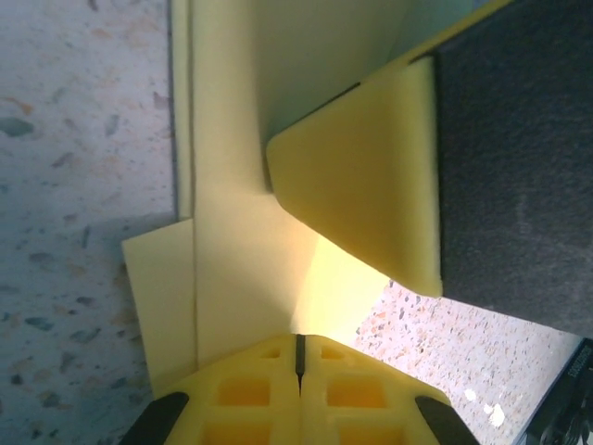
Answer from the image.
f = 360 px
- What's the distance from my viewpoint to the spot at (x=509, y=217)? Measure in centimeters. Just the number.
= 4.6
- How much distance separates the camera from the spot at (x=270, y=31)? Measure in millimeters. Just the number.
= 71
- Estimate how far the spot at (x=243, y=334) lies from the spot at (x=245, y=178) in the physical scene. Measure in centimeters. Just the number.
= 3.6
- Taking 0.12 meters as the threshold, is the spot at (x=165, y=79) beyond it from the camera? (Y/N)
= N.
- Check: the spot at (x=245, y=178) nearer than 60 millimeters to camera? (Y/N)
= N.
